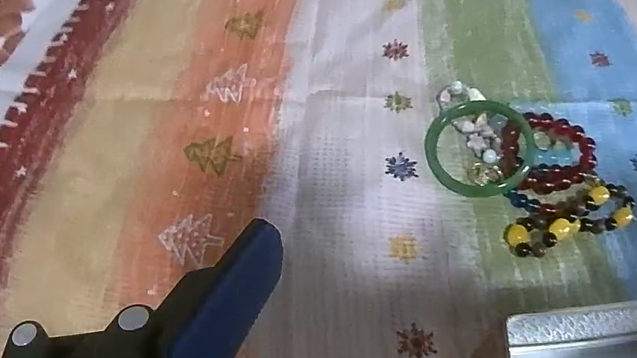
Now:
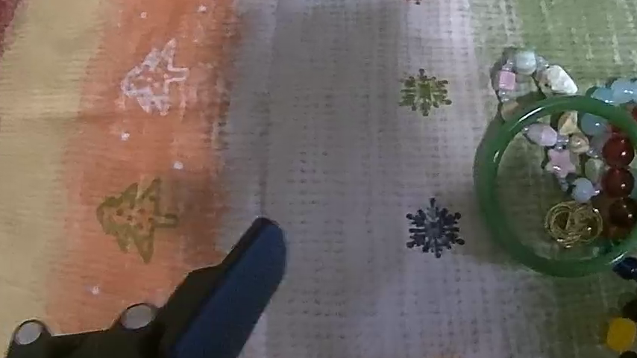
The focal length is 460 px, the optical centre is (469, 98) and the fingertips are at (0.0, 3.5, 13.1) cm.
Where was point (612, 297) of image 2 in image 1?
[511, 218]
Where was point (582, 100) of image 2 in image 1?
[488, 104]
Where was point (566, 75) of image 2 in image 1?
[481, 96]
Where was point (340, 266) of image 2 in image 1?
[344, 182]
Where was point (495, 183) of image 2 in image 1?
[436, 150]
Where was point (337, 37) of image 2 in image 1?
[347, 73]
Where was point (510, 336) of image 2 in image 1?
[445, 230]
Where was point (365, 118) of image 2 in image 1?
[362, 112]
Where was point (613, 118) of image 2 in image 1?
[510, 117]
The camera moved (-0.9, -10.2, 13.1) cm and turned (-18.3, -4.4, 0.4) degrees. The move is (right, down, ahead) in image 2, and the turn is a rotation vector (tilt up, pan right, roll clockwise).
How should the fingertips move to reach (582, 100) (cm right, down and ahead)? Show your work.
Match in image 1: (488, 104)
Lens distortion: small
Without the rotation = (488, 104) rotated by (18.3, 4.4, -0.4) degrees = (525, -48)
Parallax in y = -48 − 100 = -148 px
Pixels from centre = -48 − 98 = -146 px
Depth = (focal length × move down − pixels from centre × move ahead) ÷ parallax = (460 × (-10.2) − (-146) × 13.1) ÷ (-148) = (-4692 − (-1912.6)) ÷ (-148) = -2779.4 ÷ (-148) = 18.8 cm
Right of the camera = (x − centre x) × depth ÷ focal length = (582 − 469) × 18.8 ÷ 460 = 4.6 cm
Down from the camera = (y − centre y) × depth ÷ focal length = (100 − 98) × 18.8 ÷ 460 = 0.1 cm
Offset = (right, down, depth) − fingertips = (4.6, 0.1, 18.8) − (0.0, 3.5, 13.1) = (4.6, -3.4, 5.7) cm
Between the fingers? no
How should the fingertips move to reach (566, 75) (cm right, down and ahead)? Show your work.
Match in image 1: (481, 96)
Lens distortion: small
Without the rotation = (481, 96) rotated by (18.3, 4.4, -0.4) degrees = (518, -57)
Parallax in y = -57 − 75 = -132 px
Pixels from centre = -57 − 98 = -155 px
Depth = (focal length × move down − pixels from centre × move ahead) ÷ parallax = (460 × (-10.2) − (-155) × 13.1) ÷ (-132) = (-4692 − (-2030.5)) ÷ (-132) = -2661.5 ÷ (-132) = 20.2 cm
Right of the camera = (x − centre x) × depth ÷ focal length = (566 − 469) × 20.2 ÷ 460 = 4.3 cm
Down from the camera = (y − centre y) × depth ÷ focal length = (75 − 98) × 20.2 ÷ 460 = -1.0 cm
Offset = (right, down, depth) − fingertips = (4.3, -1.0, 20.2) − (0.0, 3.5, 13.1) = (4.3, -4.5, 7.1) cm
Between the fingers? no
